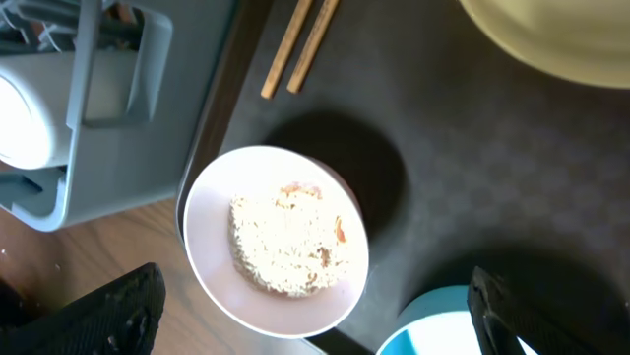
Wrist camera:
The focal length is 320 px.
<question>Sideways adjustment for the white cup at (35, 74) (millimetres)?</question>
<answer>Probably 135 millimetres left.</answer>
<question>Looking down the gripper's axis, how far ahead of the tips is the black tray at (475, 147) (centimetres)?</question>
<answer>Around 10.4 centimetres forward.</answer>
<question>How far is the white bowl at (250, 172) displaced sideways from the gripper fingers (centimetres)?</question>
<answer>Maybe 4.2 centimetres left.</answer>
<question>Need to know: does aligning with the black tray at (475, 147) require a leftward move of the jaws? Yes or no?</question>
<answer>no</answer>
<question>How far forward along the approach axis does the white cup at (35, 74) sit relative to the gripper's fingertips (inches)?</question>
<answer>3.5 inches ahead.</answer>
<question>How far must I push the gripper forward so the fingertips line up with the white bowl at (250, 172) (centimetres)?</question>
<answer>Looks like 12.6 centimetres.</answer>
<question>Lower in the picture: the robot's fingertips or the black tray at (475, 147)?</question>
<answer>The robot's fingertips are lower in the picture.</answer>
